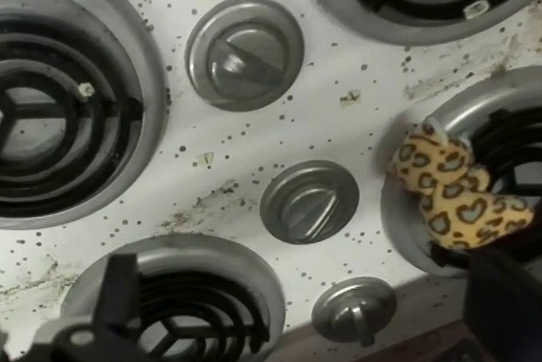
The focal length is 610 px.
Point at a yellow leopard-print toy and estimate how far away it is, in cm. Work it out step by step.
Location: (455, 190)
Opposite edges: (401, 144), (499, 239)
Size in pixels = √((499 - 401)² + (239 - 144)²) = 136 px
Actual size ≈ 6.0 cm
Depth = focal length · actual size / size in pixels = 610 · 6.0 / 136 = 26.9 cm
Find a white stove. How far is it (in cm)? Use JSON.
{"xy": [376, 76], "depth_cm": 28.9}
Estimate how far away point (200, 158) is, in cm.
30.5
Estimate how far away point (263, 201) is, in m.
0.32
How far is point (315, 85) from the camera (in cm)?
28.9
